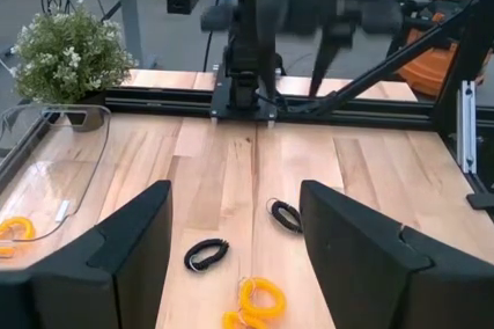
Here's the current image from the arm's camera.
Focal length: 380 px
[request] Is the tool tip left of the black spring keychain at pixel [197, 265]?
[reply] no
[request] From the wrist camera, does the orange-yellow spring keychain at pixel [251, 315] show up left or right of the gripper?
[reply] For the orange-yellow spring keychain at pixel [251, 315], it's right.
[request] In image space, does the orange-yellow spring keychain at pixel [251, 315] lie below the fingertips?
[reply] Yes.
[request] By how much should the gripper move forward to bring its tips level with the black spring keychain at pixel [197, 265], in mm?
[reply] 287 millimeters from the fingertips.
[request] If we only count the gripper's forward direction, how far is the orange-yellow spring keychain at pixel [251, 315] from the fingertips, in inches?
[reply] 8.8 inches.
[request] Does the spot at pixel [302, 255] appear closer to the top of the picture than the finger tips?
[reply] No.
